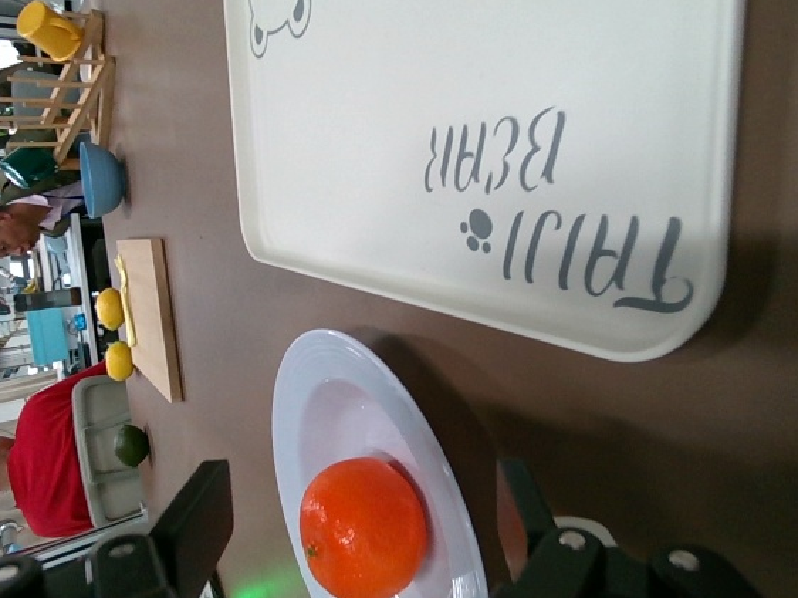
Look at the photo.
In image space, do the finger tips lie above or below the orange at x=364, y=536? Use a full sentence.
The finger tips appear above the orange at x=364, y=536 in the picture.
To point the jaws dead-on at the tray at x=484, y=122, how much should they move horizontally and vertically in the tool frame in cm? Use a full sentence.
For the TCP to aim directly at the tray at x=484, y=122, the required in-plane correction is 4.7 centimetres right and 11.5 centimetres up.
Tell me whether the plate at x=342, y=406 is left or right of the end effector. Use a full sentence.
Measured against the claw, the plate at x=342, y=406 lies left.
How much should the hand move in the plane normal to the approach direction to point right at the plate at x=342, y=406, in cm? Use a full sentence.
In the gripper frame, pointing the fingers straight at the plate at x=342, y=406 calls for a shift of 2.4 centimetres left and 4.4 centimetres down.
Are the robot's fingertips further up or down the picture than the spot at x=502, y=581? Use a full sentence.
The robot's fingertips are further up in the picture.
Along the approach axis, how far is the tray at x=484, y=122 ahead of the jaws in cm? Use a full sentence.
The along-axis distance from the fingertips to the tray at x=484, y=122 works out to 8.0 centimetres.
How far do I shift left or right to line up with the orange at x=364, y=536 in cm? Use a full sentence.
The side-to-side move that centers the gripper on the orange at x=364, y=536 is 0.7 centimetres left.
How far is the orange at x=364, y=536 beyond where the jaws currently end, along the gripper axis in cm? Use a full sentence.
Projected onto the approach axis, the distance from the fingertips to the orange at x=364, y=536 comes to 10.4 centimetres.
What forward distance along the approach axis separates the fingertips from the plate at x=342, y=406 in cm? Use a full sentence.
The approach depth from the fingertips to the plate at x=342, y=406 is about 17.7 centimetres.
